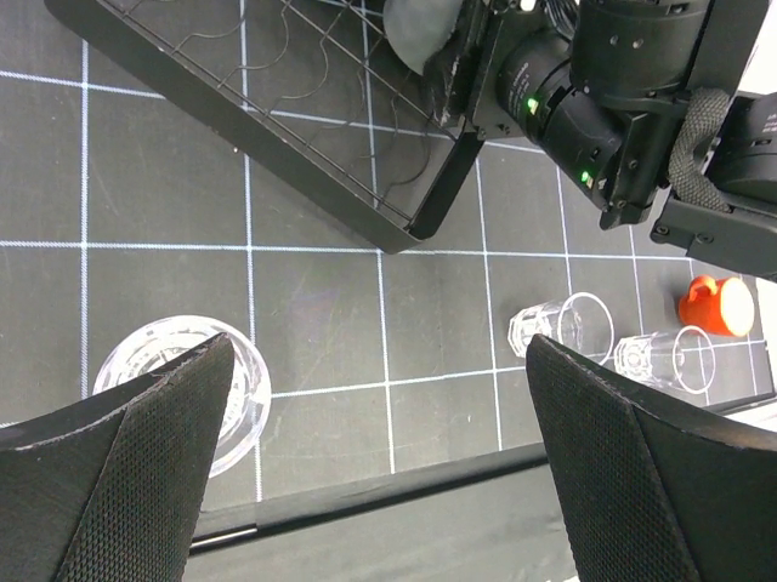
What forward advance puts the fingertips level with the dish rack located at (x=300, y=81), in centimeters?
Approx. 29.3 centimeters.

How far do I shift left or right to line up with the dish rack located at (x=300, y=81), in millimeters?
From here, 66 millimeters to the left.

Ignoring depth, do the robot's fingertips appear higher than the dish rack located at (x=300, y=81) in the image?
No.

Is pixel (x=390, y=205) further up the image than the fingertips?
Yes.

